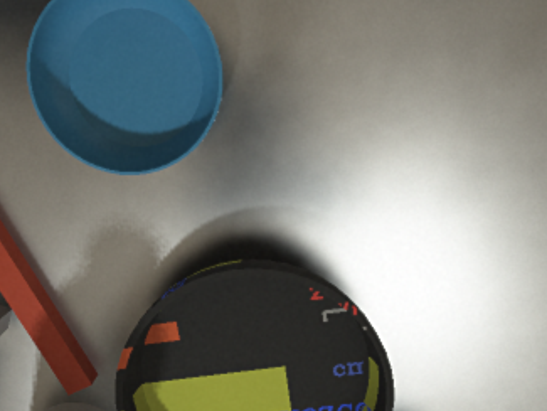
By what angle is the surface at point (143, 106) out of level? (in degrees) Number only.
0
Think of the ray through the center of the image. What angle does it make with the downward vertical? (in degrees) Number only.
12
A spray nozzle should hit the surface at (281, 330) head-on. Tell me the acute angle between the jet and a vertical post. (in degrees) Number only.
0
